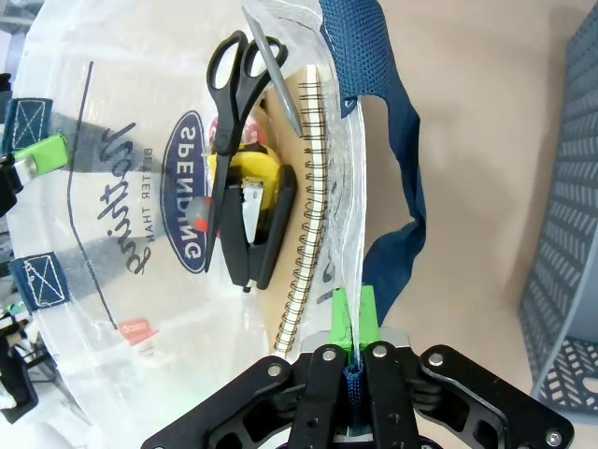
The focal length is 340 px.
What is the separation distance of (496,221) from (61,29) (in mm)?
388

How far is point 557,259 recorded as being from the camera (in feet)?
0.649

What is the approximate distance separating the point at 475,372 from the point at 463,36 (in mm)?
307

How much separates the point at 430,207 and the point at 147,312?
0.899 feet

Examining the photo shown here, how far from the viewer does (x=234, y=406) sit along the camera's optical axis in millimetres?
84

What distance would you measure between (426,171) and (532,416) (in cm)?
25.7

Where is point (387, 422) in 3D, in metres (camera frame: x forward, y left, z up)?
(0.072, -0.020, -0.046)

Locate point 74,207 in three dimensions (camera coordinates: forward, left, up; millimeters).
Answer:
(225, 181, 19)

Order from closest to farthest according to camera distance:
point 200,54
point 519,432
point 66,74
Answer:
point 519,432 → point 66,74 → point 200,54

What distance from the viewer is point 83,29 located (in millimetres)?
175

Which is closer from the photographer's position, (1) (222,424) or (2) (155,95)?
(1) (222,424)

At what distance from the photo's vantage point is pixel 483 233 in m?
0.284

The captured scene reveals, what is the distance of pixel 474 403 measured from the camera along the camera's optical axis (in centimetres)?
7.7

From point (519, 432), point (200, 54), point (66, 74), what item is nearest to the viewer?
point (519, 432)

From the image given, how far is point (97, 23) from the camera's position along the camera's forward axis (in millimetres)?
182

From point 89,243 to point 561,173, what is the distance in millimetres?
396

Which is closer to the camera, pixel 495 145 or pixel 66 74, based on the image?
pixel 66 74

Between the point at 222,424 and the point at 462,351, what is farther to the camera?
the point at 462,351

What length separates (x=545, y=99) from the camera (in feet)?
0.809

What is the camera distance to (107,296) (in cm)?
25.3

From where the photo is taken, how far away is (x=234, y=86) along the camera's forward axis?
177mm

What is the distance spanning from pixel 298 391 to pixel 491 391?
0.186ft

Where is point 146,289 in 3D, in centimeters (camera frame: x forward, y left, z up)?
(27.8, 14.0, -5.2)
